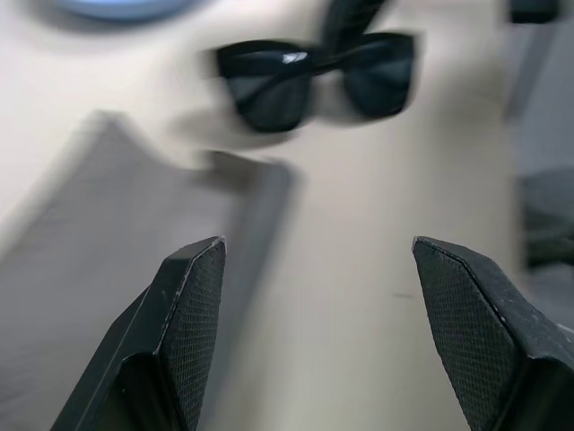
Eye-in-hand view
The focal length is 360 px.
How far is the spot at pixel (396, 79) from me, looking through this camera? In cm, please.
23 cm
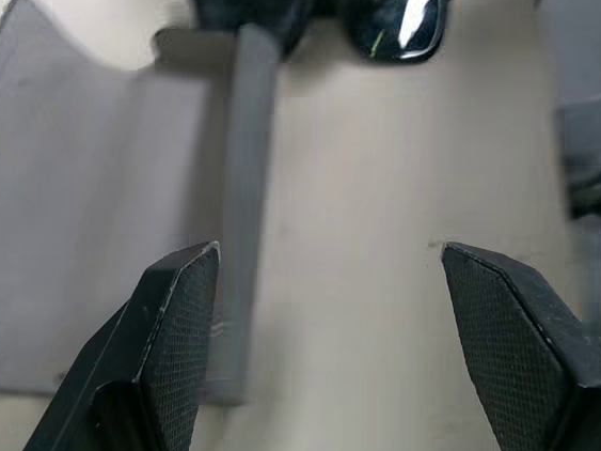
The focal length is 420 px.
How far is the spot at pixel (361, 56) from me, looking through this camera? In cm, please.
22 cm
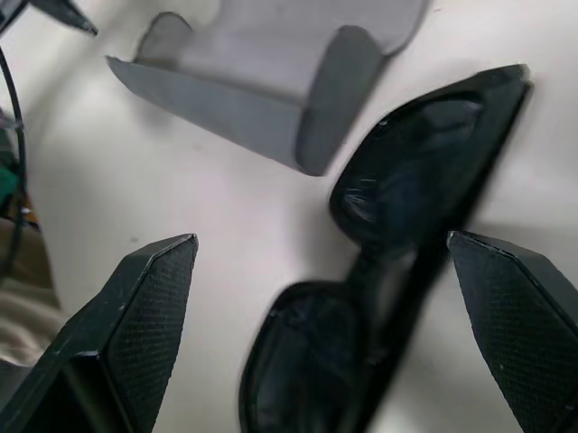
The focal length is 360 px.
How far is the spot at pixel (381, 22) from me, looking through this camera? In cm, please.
16 cm
